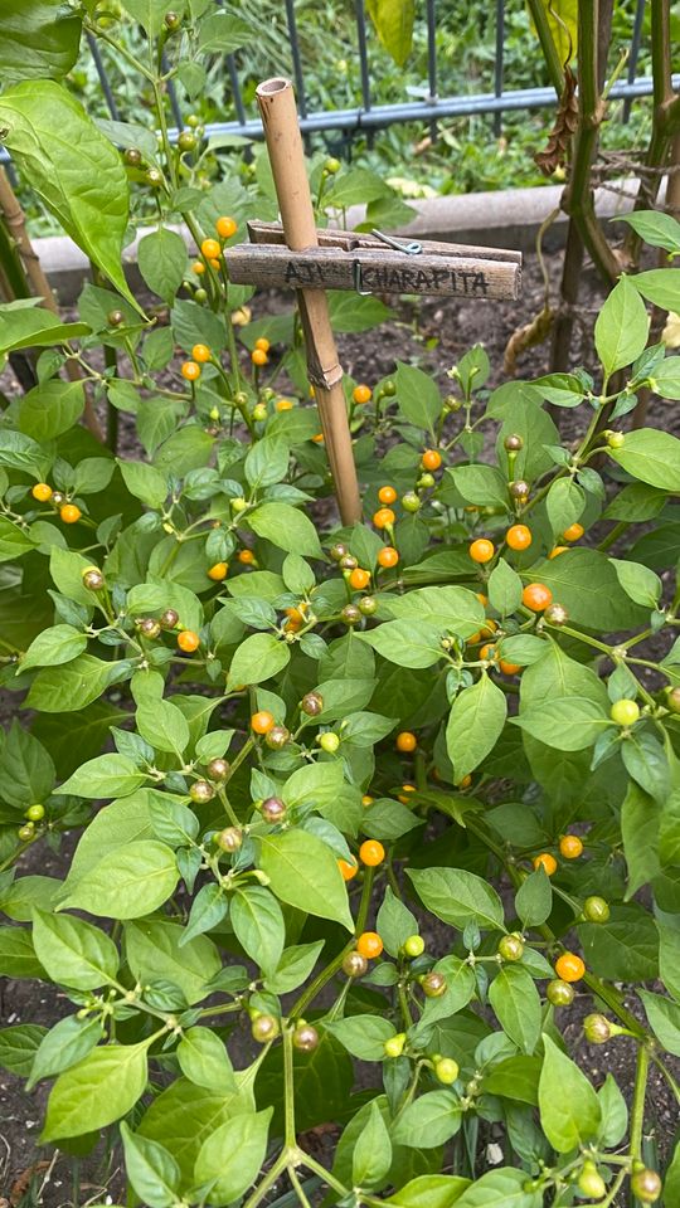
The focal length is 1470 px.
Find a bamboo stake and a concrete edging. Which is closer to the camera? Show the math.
Bamboo stake: pixel (309, 301), depth: about 41.9 cm
Concrete edging: pixel (432, 220), depth: about 73.8 cm
Compare the depths: 41.9 < 73.8
Answer: bamboo stake
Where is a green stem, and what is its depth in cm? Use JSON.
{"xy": [289, 1087], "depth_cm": 35.5}
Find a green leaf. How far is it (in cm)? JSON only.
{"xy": [566, 1101], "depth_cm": 32.8}
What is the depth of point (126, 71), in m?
0.935
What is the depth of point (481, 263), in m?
0.384
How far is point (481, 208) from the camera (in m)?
0.736
